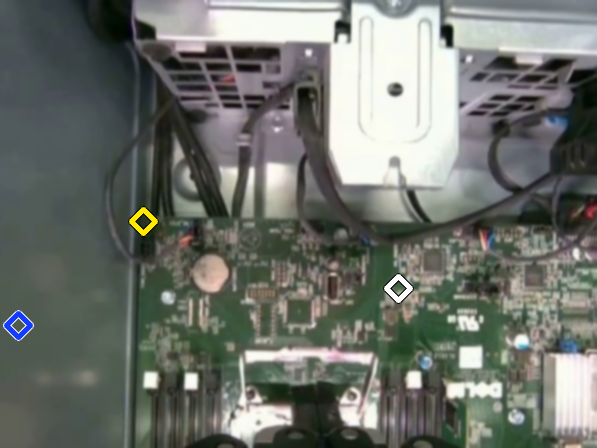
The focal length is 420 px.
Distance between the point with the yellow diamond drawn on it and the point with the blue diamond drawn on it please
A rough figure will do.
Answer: 11 cm
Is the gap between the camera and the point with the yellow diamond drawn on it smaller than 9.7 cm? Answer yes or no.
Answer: No
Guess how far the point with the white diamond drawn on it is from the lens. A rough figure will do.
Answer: 24 cm
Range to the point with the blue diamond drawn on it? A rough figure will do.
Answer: 13 cm
